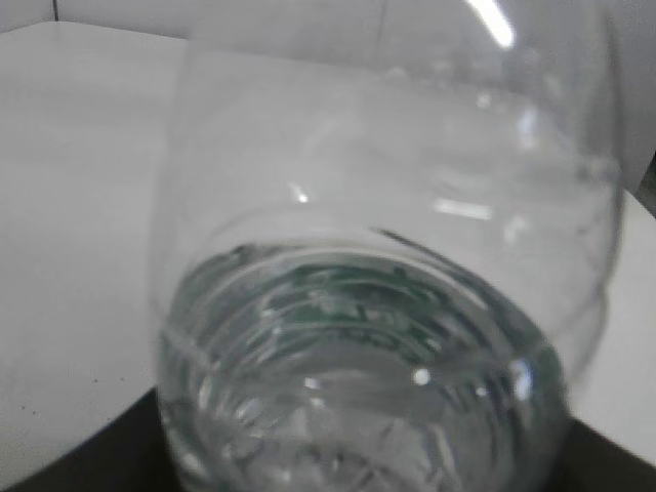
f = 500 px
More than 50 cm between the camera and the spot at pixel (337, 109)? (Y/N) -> N.
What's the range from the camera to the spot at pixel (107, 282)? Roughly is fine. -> ~18 cm.
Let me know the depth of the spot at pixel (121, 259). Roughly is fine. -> ~19 cm.
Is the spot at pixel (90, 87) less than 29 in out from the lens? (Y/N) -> Y.
